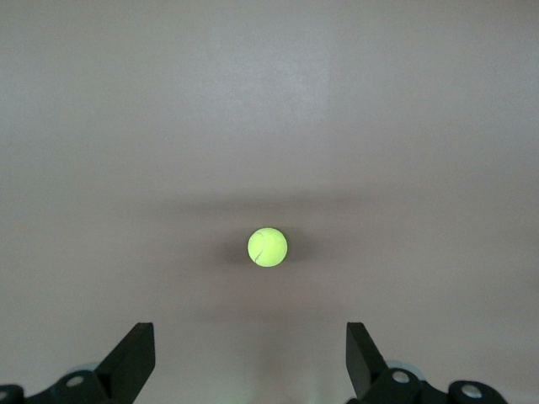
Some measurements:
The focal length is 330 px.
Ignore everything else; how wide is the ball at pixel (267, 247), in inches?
It measures about 2.5in.
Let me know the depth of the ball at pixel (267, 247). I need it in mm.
The camera is 510mm from the ball at pixel (267, 247).
